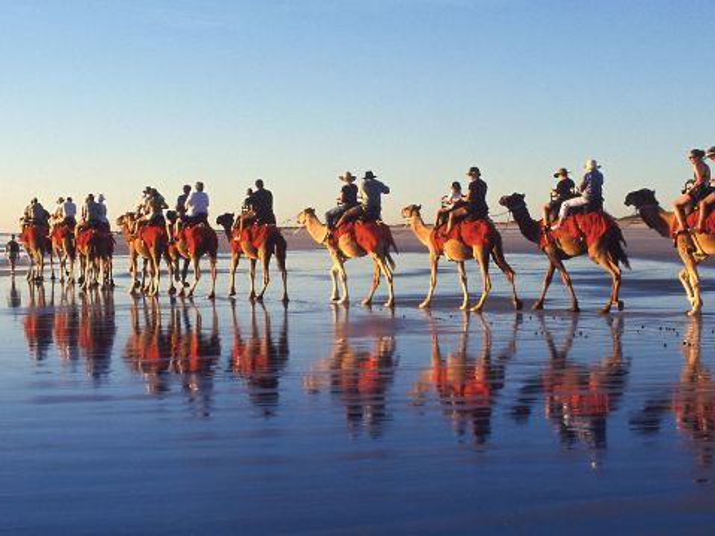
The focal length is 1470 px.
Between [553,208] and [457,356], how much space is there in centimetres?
841

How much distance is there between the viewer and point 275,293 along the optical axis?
2838 cm

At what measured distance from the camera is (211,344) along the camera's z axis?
53.3ft

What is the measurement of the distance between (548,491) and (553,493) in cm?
4

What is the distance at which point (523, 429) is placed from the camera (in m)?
8.99

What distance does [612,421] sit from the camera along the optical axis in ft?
30.5

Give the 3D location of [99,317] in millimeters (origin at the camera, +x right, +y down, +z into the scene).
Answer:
(-3852, 735, 21864)

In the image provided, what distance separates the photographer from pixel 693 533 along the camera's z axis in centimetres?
610

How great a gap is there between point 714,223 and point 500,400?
10255 mm

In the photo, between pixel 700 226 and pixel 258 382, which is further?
pixel 700 226

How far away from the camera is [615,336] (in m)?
16.1

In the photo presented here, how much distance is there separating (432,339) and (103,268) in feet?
61.1

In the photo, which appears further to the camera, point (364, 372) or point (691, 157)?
point (691, 157)

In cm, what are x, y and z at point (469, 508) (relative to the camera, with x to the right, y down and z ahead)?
(51, 109, 666)

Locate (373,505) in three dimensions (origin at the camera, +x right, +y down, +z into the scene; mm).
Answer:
(75, 1090, 6752)

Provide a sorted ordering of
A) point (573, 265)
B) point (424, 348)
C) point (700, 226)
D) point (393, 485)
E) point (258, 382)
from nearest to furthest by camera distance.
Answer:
point (393, 485)
point (258, 382)
point (424, 348)
point (700, 226)
point (573, 265)

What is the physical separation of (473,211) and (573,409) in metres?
12.9

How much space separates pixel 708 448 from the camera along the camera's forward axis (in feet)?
26.8

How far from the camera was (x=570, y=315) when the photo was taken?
785 inches

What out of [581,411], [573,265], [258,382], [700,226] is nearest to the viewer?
[581,411]

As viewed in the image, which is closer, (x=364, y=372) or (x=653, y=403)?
(x=653, y=403)

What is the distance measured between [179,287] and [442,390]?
69.5ft

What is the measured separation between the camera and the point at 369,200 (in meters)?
24.6
